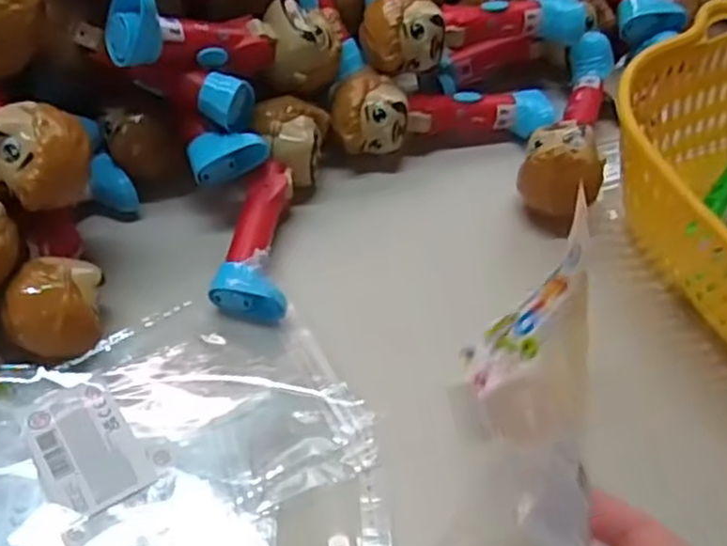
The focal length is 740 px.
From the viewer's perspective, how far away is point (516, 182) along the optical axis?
41.7 centimetres

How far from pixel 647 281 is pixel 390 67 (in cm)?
17.8

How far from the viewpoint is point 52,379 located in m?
0.33

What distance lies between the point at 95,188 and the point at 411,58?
0.18 metres

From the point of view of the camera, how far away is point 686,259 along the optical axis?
35.3cm

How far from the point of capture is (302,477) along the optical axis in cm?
31.9

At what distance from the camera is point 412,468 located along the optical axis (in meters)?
0.32

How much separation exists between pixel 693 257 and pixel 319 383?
0.591ft

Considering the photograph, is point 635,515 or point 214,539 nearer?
point 635,515

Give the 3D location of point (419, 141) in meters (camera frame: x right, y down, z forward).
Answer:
(0.032, -0.074, 0.442)

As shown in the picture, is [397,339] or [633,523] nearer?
[633,523]

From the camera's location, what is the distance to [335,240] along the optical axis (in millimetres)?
402

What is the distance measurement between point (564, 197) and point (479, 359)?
0.391 feet

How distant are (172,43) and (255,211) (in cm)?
8.6

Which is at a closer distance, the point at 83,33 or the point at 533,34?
the point at 83,33

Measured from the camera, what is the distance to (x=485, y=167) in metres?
0.43

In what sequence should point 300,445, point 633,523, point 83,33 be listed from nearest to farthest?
point 633,523 → point 300,445 → point 83,33

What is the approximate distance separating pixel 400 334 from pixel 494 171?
0.12 meters

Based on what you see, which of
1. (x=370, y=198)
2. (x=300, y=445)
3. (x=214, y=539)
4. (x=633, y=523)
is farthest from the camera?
(x=370, y=198)

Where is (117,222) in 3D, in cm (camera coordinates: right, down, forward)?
(-13.2, -2.6, 40.0)

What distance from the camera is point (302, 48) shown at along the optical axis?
0.39 meters

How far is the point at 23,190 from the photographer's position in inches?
12.31

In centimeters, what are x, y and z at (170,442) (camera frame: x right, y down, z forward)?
(-8.5, 7.5, 31.9)
